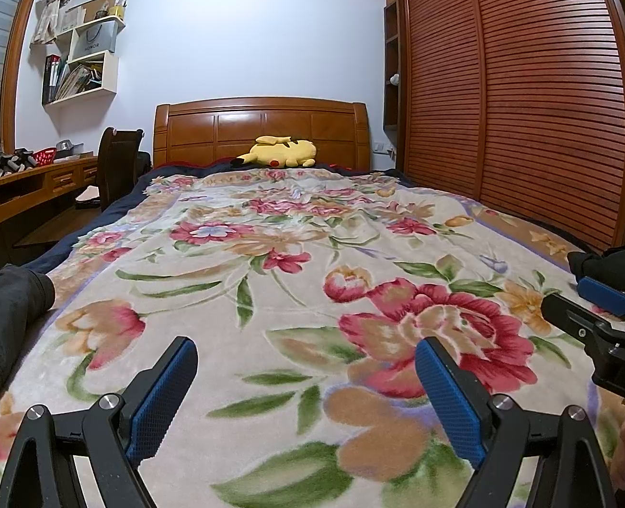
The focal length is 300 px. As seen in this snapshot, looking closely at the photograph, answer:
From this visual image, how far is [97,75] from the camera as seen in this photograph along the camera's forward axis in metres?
1.271

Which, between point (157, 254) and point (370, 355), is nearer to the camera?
point (370, 355)

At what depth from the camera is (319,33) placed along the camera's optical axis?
1.663 meters

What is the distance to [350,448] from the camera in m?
0.197

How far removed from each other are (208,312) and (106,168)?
1057 mm

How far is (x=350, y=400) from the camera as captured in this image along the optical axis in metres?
0.246

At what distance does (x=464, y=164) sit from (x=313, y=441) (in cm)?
126.4

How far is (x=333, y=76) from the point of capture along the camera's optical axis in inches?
70.52

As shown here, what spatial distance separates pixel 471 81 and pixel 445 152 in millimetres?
383

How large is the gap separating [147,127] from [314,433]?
204.7cm

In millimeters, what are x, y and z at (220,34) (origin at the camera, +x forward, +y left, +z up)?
(1530, 604, 1481)

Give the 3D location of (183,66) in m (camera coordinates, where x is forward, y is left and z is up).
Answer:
(1.549, 0.840, 1.252)

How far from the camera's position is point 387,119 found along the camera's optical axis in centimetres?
191.6

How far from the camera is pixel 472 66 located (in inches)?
37.81

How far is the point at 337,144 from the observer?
6.166ft

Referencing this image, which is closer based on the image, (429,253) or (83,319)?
(83,319)

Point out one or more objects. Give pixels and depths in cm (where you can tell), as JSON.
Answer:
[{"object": "floral blanket", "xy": [293, 276], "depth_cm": 48.2}, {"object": "sleeve", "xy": [619, 266]}]

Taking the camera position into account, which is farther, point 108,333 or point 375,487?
point 108,333
